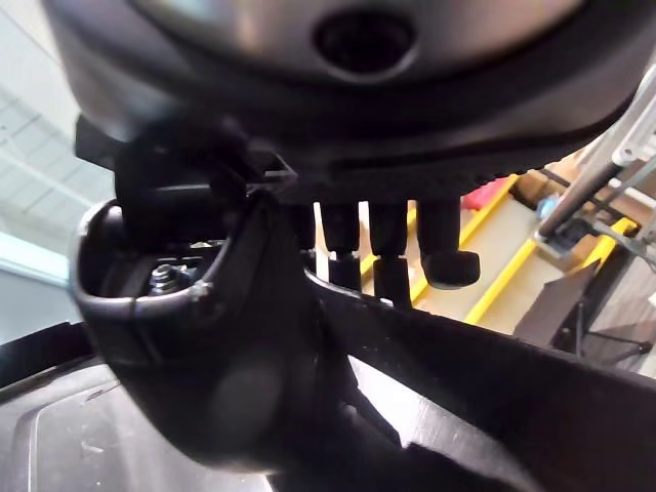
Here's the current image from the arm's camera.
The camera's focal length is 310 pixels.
Input: I want to know how far the spot at (x=353, y=463) is from the camera. Tell me briefly.
Output: The camera is 7.4 centimetres from the spot at (x=353, y=463).
Input: Report the depth value at the spot at (x=636, y=37). Tell me briefly.
Output: Somewhere near 4.7 centimetres.
Input: How far do you reckon the spot at (x=149, y=227) is from the spot at (x=101, y=278)? Tell me briefly.
Output: Looks like 1.3 centimetres.
Input: How far is the spot at (x=433, y=205) located from the spot at (x=380, y=331)? Tell me briefly.
Output: Around 5.4 centimetres.
